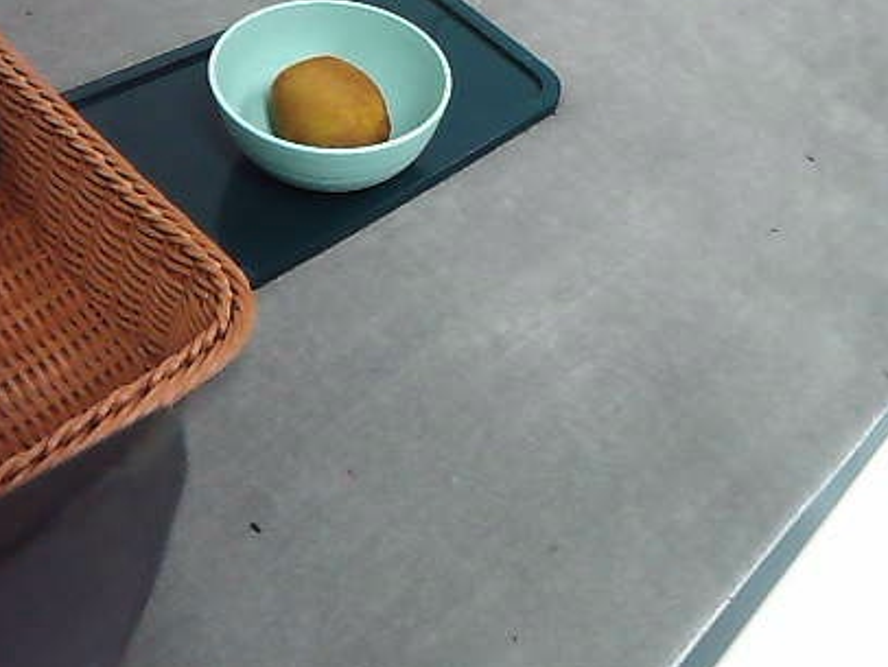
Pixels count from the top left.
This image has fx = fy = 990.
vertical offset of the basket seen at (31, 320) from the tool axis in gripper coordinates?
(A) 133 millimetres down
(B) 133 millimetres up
(A) 133 millimetres down
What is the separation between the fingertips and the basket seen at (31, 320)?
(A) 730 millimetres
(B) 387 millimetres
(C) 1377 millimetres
(B) 387 millimetres
